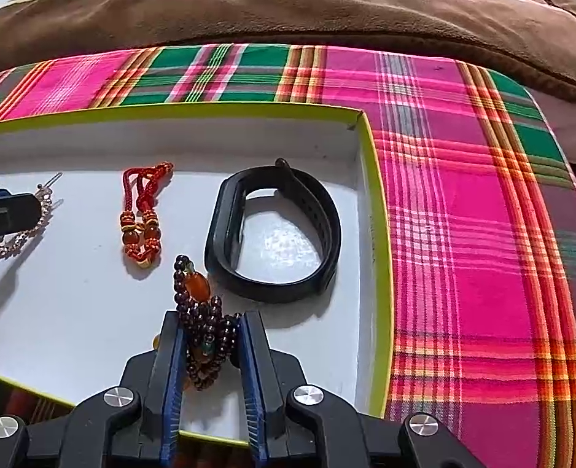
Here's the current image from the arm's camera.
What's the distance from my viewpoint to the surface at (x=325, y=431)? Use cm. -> The camera is 6.9cm from the surface at (x=325, y=431).
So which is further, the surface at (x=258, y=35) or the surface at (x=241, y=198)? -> The surface at (x=258, y=35) is deeper.
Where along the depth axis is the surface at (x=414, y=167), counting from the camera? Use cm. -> It's 20.1cm away.
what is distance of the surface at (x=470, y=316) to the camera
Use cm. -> Around 14.7cm.
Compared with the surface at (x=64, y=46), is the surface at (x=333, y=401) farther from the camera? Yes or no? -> No
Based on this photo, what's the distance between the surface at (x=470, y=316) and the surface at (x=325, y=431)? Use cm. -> Just about 10.6cm.
